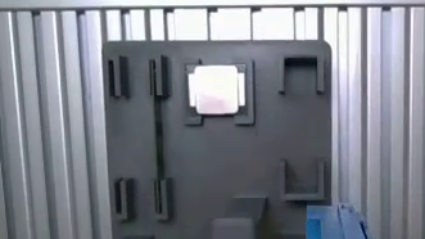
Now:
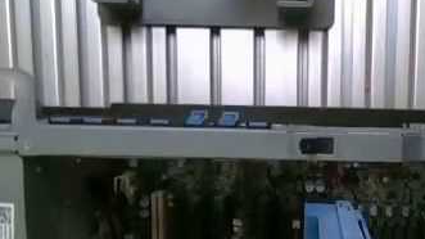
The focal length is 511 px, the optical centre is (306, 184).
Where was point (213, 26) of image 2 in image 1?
out of view
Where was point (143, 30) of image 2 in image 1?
out of view
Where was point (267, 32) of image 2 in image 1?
out of view
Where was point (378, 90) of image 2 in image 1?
out of view
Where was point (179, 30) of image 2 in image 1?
out of view
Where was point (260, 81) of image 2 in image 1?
out of view
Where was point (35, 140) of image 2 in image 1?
out of view
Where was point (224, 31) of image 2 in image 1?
out of view
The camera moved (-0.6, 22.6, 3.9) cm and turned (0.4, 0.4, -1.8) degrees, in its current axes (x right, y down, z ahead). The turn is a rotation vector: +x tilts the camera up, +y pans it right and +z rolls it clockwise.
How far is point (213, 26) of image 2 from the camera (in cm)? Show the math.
Same point in image 1: out of view, so can't triangulate
Depth by eye ≈ 44.5 cm
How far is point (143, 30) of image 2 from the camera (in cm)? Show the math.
Same point in image 1: out of view, so can't triangulate
Depth by eye ≈ 44.7 cm
